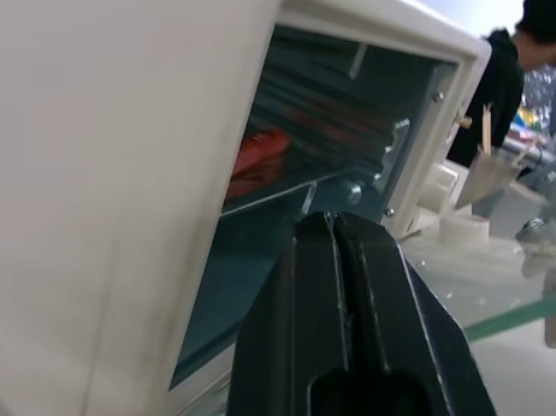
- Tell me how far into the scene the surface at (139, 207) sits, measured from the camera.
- About 4.7in
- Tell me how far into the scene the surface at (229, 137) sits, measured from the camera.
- About 4.2in
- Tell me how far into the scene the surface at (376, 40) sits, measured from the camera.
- About 6.6in
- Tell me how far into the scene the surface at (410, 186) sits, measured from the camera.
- About 14.9in
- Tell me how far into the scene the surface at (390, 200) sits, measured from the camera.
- About 15.2in
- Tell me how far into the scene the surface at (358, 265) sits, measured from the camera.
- About 2.8in
